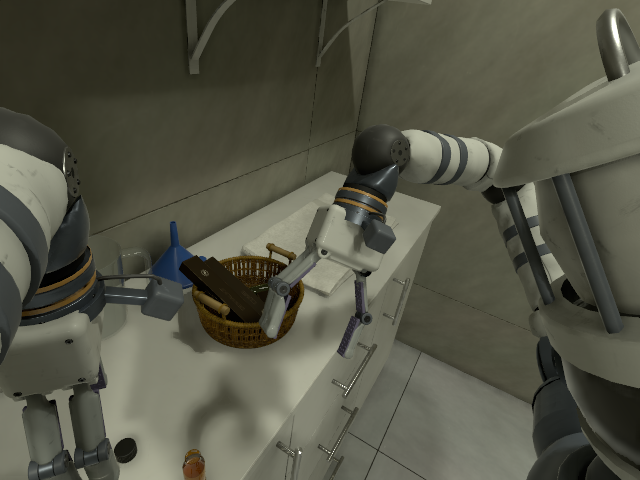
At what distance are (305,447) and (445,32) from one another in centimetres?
129.6

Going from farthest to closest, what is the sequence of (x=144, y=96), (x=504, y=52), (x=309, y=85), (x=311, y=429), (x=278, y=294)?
(x=504, y=52), (x=309, y=85), (x=311, y=429), (x=144, y=96), (x=278, y=294)

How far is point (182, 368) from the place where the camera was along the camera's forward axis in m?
0.579

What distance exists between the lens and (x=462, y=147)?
47.6 cm

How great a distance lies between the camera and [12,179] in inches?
5.74

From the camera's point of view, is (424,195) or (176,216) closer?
(176,216)

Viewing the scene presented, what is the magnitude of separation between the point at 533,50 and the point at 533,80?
8.6 centimetres

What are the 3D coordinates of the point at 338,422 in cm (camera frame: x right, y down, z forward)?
(5.3, 52.8, 104.7)

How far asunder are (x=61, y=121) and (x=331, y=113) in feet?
2.889

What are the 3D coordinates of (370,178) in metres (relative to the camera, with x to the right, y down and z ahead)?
(0.057, -0.070, 0.410)

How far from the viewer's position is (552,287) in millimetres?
232

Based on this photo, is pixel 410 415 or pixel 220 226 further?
pixel 410 415

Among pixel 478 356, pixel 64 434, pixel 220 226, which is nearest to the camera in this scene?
pixel 64 434

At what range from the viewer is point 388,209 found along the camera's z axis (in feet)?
3.884

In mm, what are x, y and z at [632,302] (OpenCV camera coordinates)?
(142, 28, 165)

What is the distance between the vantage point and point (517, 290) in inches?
56.51

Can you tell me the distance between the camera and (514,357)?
5.114 ft

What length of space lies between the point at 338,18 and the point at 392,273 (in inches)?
30.82

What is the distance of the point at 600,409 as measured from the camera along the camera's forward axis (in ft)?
0.594

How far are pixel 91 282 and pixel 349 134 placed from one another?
4.353 ft

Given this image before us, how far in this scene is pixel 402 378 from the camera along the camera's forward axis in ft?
5.407

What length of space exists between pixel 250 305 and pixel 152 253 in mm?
279

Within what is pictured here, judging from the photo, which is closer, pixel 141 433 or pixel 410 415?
pixel 141 433
